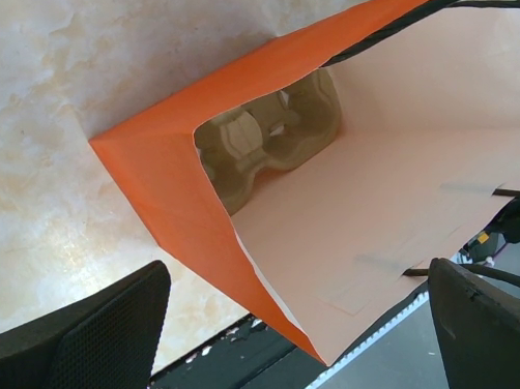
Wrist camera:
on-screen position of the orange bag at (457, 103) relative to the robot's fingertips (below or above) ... above
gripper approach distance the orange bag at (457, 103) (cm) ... 18.5
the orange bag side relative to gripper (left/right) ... right
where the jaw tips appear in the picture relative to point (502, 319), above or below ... above
